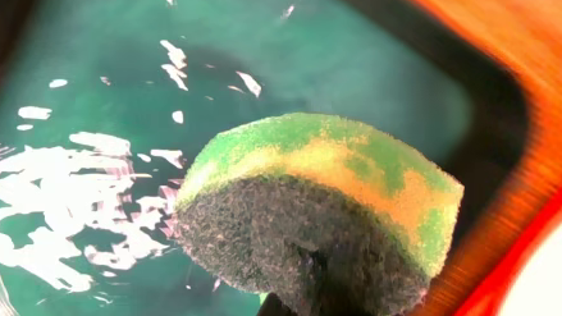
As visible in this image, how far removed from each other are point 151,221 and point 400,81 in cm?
12.1

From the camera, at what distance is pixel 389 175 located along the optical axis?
2.85 inches

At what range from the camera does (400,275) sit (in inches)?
2.76

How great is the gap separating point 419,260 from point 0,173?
181 millimetres

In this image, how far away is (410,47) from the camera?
0.532 feet

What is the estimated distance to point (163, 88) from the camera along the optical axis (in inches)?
6.73

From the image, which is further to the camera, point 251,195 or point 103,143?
point 103,143

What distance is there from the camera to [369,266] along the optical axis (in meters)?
0.07

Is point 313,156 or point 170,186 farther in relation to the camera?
point 170,186

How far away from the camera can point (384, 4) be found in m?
0.16

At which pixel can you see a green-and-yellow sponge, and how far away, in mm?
(321,218), 70 mm

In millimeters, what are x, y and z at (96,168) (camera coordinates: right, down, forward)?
(-76, 4, 181)

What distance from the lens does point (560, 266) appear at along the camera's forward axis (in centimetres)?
18.1

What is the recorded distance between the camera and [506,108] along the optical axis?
0.547 feet

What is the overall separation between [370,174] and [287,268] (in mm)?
24

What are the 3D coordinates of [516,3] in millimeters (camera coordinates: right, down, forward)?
(95, -62, 156)

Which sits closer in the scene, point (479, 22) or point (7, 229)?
point (479, 22)
